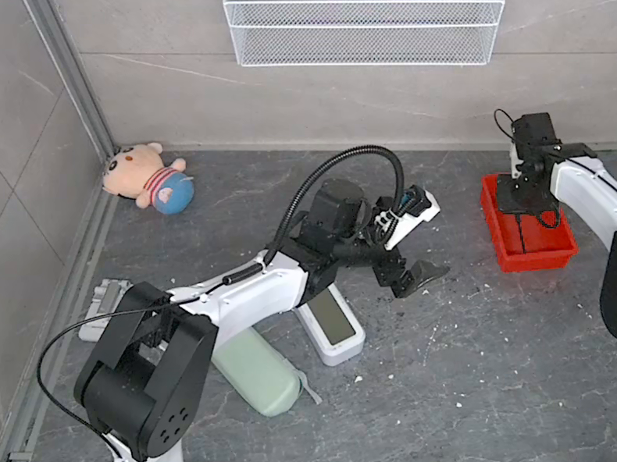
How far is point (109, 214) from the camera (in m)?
1.15
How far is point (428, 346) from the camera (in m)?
0.94
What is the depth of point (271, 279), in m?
0.62
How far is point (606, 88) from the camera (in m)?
1.16
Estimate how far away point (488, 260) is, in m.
1.05
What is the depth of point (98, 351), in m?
0.51
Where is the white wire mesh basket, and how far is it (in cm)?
(274, 21), 90.2 cm
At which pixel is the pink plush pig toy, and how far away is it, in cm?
(141, 173), 109.0 cm
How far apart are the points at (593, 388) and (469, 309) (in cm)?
22.5
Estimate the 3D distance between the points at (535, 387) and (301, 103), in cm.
69.6
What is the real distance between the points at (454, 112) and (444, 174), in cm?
13.6
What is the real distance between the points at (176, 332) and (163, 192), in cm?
63.4
